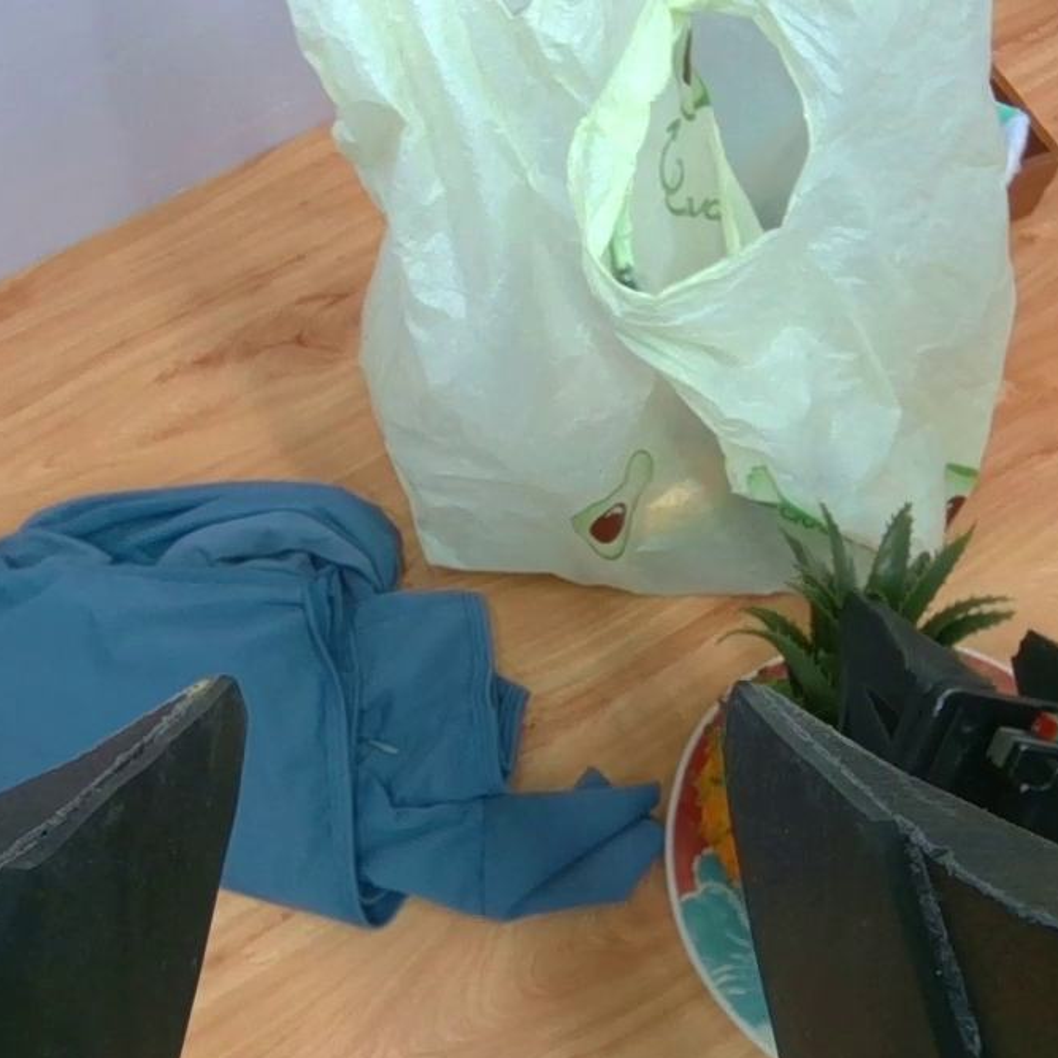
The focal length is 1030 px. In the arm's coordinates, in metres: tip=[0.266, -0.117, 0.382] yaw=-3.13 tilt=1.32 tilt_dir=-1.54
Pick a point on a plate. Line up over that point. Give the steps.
Plate: at (708, 909)
Spot straight below the gripper: (541, 957)
Error right in the image ~ 0.077 m
Error up in the image ~ 0.018 m
Image right, in the arm's axes = (cos(yaw), sin(yaw)) = (cos(-3.13), sin(-3.13)) = (-1.000, -0.012)
Image up, in the arm's axes = (-sin(yaw), cos(yaw)) = (0.012, -1.000)
Move = error right * image right + error up * image up = 0.077 * (-1.000, -0.012) + 0.018 * (0.012, -1.000) = (-0.077, -0.019) m
New position = tip + move = (0.266, -0.117) + (-0.077, -0.019) = (0.189, -0.136) m
Length of the move = sqrt((-0.077)**2 + (-0.019)**2) = 0.079 m
Lined up already (within 0.02 m)? 0.079 >= 0.02, so no
